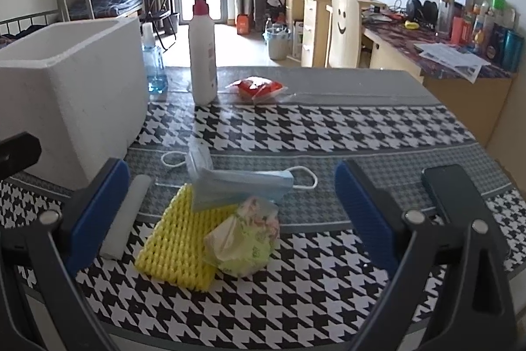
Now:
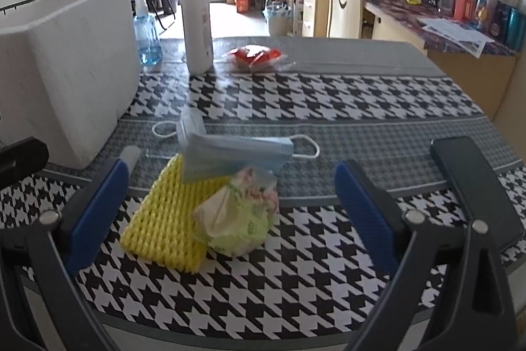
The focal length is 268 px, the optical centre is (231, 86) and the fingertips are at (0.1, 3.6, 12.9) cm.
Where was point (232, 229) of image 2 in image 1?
[238, 253]
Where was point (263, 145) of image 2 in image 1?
[266, 179]
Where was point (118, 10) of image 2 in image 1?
[129, 45]
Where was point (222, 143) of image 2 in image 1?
[229, 177]
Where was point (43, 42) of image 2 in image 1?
[62, 79]
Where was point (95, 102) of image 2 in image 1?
[108, 134]
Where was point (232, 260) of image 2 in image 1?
[237, 280]
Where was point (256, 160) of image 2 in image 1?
[259, 192]
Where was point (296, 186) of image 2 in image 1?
[296, 214]
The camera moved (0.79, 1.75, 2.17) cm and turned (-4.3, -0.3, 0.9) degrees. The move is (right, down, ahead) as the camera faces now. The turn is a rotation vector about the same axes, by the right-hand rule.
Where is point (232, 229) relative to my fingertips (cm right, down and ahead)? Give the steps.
Match in image 1: (238, 253)
Lens distortion: too large to triangulate
Estimated depth ≈ 16.4 cm
Right of the camera ≈ 0.1 cm
Down from the camera ≈ 9.8 cm
Offset = (right, down, depth) - fingertips = (0.1, 9.8, 16.4) - (0.1, 3.6, 12.9) = (0.0, 6.2, 3.5) cm
Between the fingers? no
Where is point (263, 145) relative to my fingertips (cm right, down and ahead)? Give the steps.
Match in image 1: (266, 179)
Lens distortion: too large to triangulate
Estimated depth ≈ 20.9 cm
Right of the camera ≈ 2.6 cm
Down from the camera ≈ 4.8 cm
Offset = (right, down, depth) - fingertips = (2.6, 4.8, 20.9) - (0.1, 3.6, 12.9) = (2.5, 1.2, 8.0) cm
Between the fingers? no
